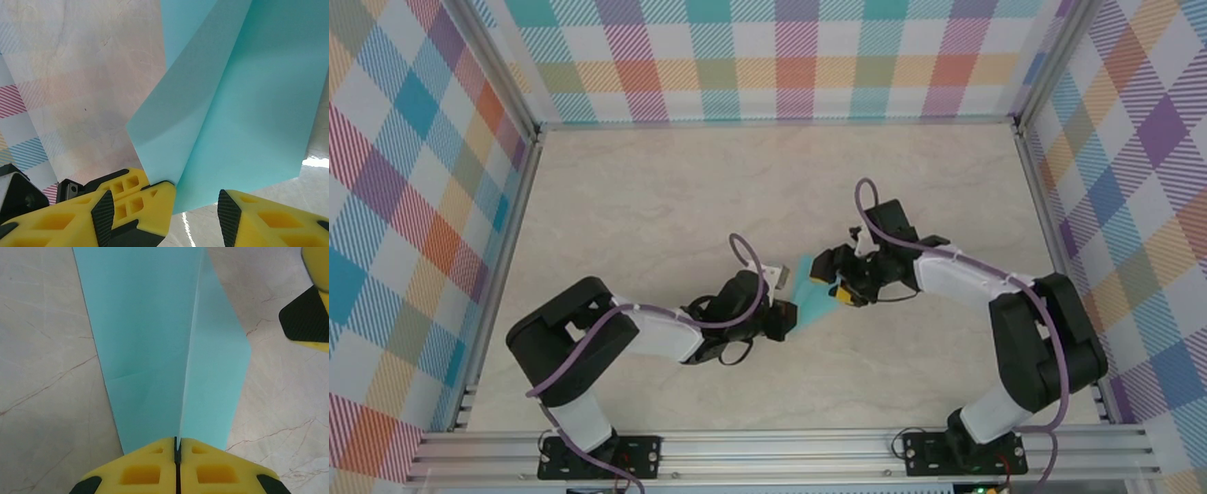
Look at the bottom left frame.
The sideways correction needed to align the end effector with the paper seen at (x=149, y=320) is 1.5cm to the left.
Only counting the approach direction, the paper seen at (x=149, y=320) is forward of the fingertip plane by 6.0cm.
